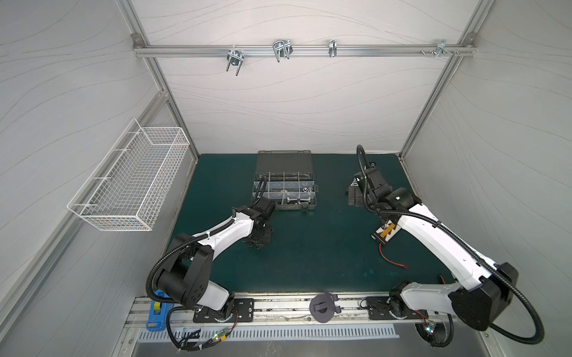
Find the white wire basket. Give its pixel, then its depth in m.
(128, 192), 0.695 m
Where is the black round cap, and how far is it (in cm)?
(322, 307), 74.0 cm
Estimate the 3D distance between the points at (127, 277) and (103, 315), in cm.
11.6
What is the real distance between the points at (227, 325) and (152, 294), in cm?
39.8
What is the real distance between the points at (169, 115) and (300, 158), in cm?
68.9
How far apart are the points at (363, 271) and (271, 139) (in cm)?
77.3
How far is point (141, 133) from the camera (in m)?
0.777
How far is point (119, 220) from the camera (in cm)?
56.2
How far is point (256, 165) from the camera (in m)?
1.168
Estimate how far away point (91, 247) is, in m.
0.608
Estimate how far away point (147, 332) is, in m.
0.711
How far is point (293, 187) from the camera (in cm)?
107.0
